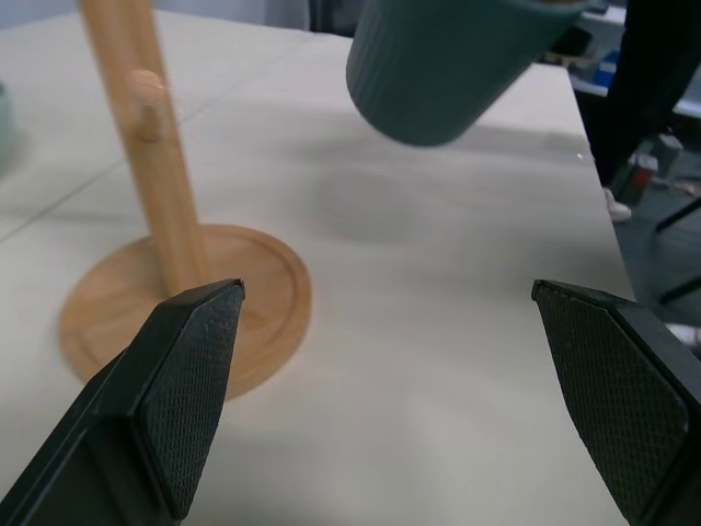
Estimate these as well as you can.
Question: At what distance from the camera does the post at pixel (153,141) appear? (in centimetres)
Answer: 17.2

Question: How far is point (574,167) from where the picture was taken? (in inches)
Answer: 16.3

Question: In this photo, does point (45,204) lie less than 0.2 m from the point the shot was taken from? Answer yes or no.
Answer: No

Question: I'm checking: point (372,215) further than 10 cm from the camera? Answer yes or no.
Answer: Yes

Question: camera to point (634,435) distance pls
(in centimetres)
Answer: 6.7

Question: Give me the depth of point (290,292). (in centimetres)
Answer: 24.7

